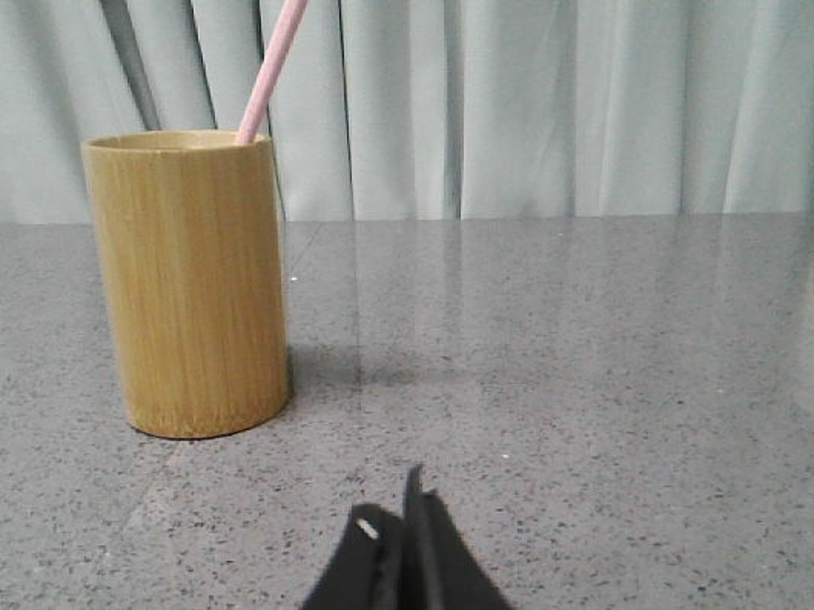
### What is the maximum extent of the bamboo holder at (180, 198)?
149 mm

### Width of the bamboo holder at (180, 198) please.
78 mm

